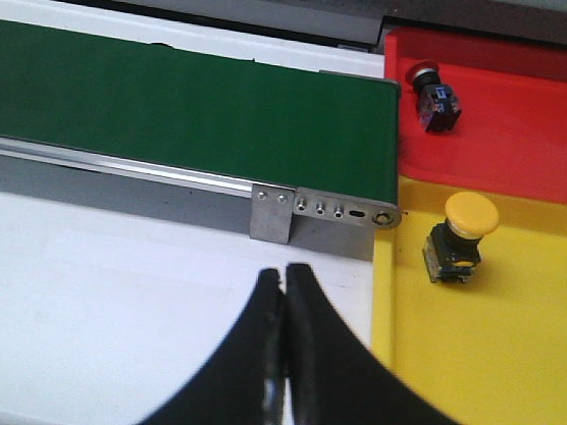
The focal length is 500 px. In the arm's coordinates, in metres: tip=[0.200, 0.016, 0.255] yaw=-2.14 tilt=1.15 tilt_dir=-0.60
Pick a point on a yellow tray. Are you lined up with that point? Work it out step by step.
Yellow tray: pixel (527, 342)
Where the gripper would land if it went straight down: below the picture
Offset right in the picture ≈ 0.189 m
Offset up in the picture ≈ 0.114 m
Picture right, in the arm's axes = (cos(yaw), sin(yaw)) = (cos(-2.14), sin(-2.14)) = (-0.539, -0.842)
Picture up, in the arm's axes = (-sin(yaw), cos(yaw)) = (0.842, -0.539)
Move = offset right × picture right + offset up × picture up = 0.189 × (-0.539, -0.842) + 0.114 × (0.842, -0.539) = (-0.006, -0.221) m
Goal = tip + move = (0.200, 0.016) + (-0.006, -0.221) = (0.194, -0.205) m
Length of the move = √((-0.006)² + (-0.221)²) = 0.221 m
Lined up (within 0.02 m)? 0.221 ≥ 0.02, so no
